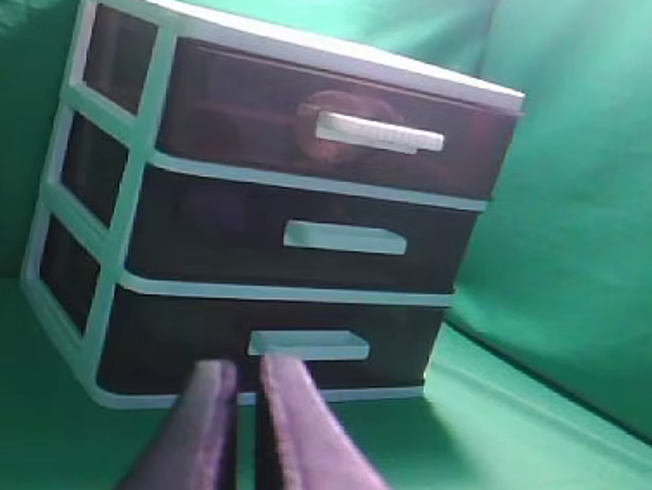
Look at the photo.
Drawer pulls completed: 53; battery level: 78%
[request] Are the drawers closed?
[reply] Yes, the drawers all look closed.
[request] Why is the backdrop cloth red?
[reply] The backdrop cloth isn't red; it is green.
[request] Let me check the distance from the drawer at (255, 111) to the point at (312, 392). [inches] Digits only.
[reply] 20.6
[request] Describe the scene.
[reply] A plastic storage unit with a pale frame and dark, see-through drawers stands on a green surface in front of green fabric. Each drawer has a light-coloured handle on its front. Two blurry gripper fingers reach in from the bottom edge.
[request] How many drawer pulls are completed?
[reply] 53 drawer pulls are completed.
